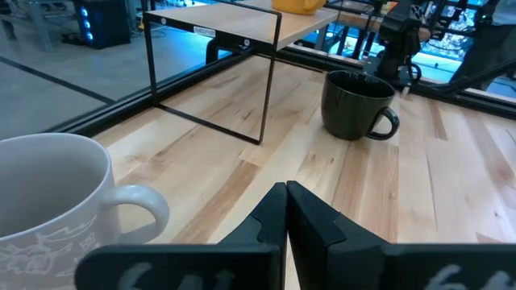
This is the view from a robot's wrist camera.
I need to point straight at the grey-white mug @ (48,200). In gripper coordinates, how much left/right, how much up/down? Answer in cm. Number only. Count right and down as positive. (-19.6, 6.6)
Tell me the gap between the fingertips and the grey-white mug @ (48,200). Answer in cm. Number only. 23.0
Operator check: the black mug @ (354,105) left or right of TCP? right
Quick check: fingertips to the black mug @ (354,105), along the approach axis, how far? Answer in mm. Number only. 286
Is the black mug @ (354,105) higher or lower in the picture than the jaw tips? higher
